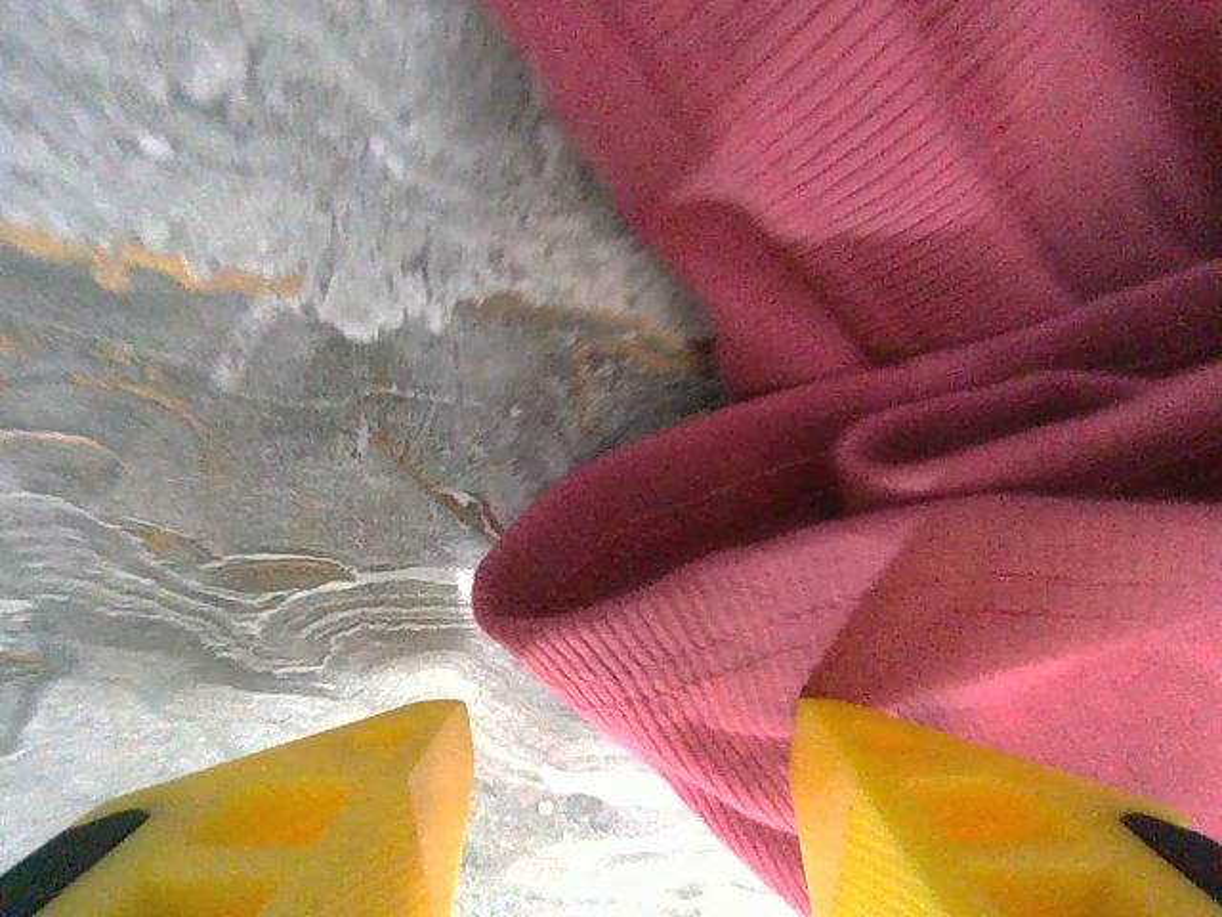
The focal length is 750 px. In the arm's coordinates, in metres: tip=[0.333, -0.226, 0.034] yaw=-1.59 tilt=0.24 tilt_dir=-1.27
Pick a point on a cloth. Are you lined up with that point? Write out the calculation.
Cloth: at (940, 211)
Where the gripper would land: (630, 741)
Gap right in the picture: about 0.034 m
Gap up in the picture: about 0.062 m
Picture right, in the arm's axes = (cos(yaw), sin(yaw)) = (cos(-1.59), sin(-1.59)) = (-0.019, -1.000)
Picture up, in the arm's axes = (-sin(yaw), cos(yaw)) = (1.000, -0.019)
Move = gap right * picture right + gap up * picture up = 0.034 * (-0.019, -1.000) + 0.062 * (1.000, -0.019) = (0.061, -0.035) m
Goal = tip + move = (0.333, -0.226) + (0.061, -0.035) = (0.394, -0.261) m
Distance to move = sqrt(0.061^2 + (-0.035)^2) = 0.070 m
Lined up (within 0.02 m)? 0.070 >= 0.02, so no
